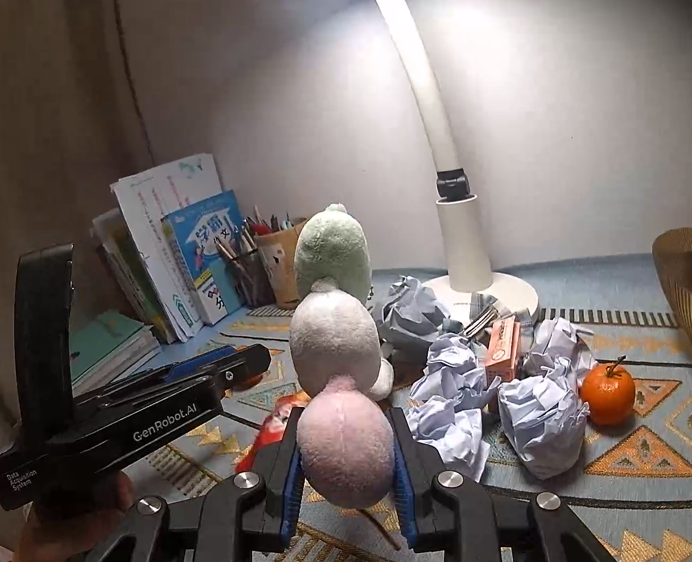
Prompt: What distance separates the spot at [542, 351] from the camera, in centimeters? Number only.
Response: 20.6

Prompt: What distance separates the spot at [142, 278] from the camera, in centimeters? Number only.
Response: 49.5

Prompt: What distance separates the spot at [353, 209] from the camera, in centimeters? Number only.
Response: 47.8

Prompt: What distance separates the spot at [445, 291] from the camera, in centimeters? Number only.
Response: 36.3

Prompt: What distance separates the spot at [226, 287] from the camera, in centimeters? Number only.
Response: 55.8

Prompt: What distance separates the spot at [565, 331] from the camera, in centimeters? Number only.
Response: 19.9

